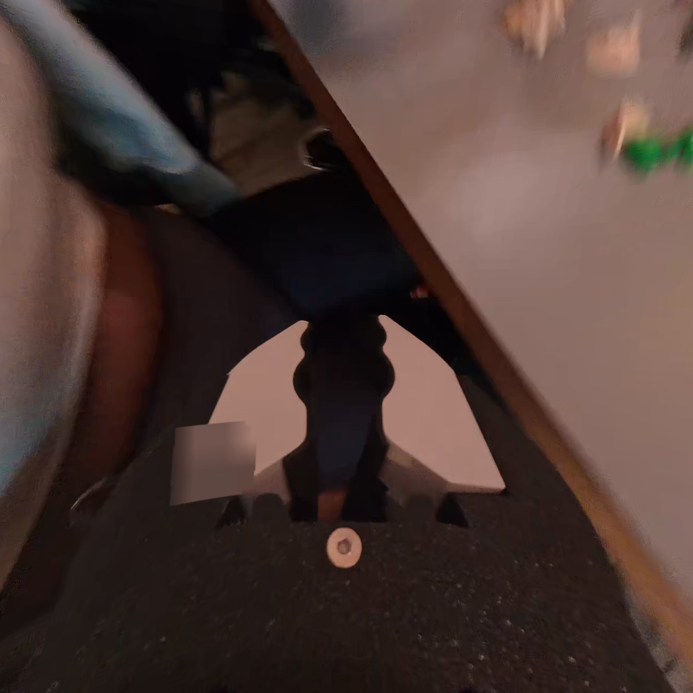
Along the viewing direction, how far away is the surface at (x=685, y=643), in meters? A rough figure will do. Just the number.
0.08
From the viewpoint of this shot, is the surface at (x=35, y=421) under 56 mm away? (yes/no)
no
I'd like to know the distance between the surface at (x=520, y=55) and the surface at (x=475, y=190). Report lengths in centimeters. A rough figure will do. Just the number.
7
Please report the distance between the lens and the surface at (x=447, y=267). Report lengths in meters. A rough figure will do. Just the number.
0.11
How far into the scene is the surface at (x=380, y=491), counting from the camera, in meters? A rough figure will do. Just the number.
0.20
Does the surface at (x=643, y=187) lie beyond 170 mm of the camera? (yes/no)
no
